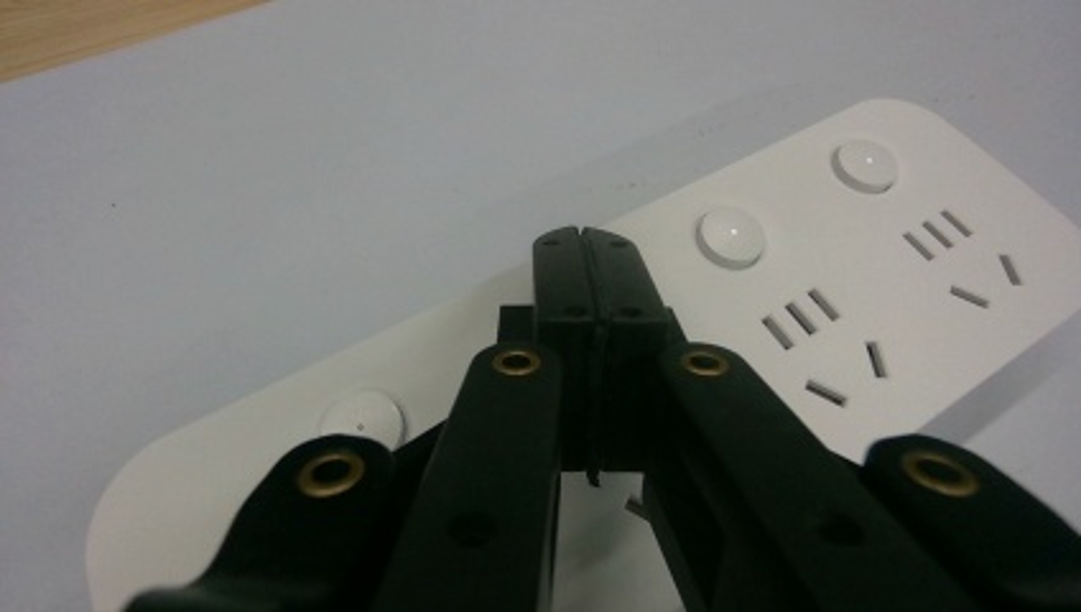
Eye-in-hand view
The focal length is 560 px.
Across, is the round white button at (730,230) bigger than 3 centimetres? True or false? False
Determine the distance from the round white button at (730,230) to the white power strip at (860,258). No need to be exact. Reply in plain English. I'd say 3 centimetres.
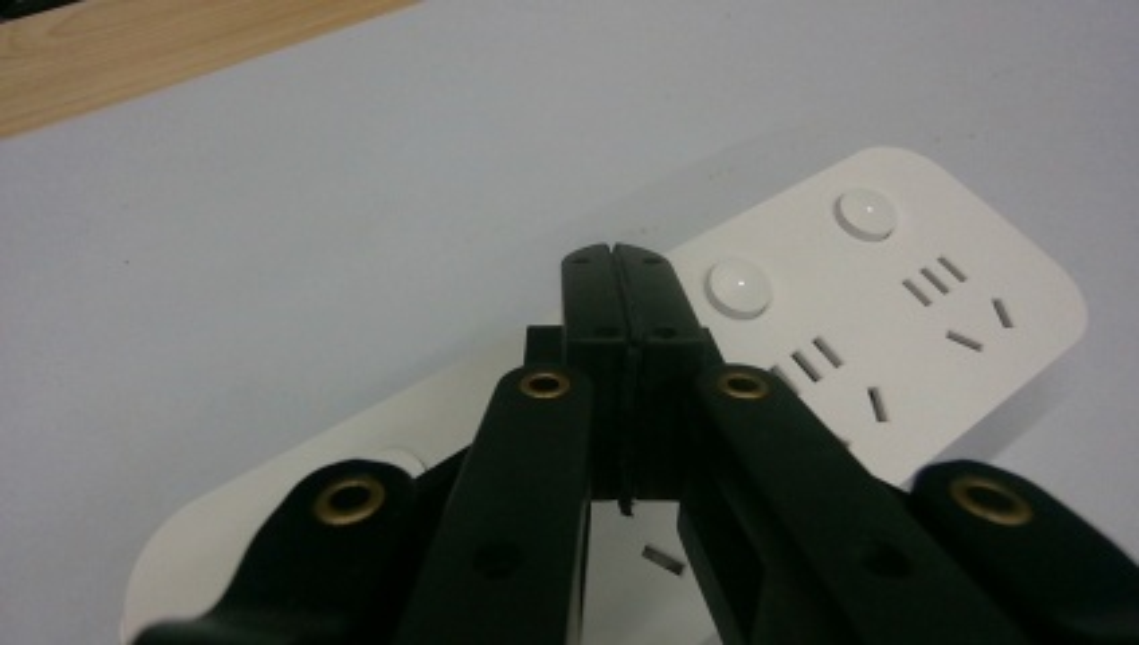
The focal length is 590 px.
Determine the distance from the round white button at (863,208) to the white power strip at (869,288). No need to be exact. Reply in plain English. I'd say 2 centimetres.
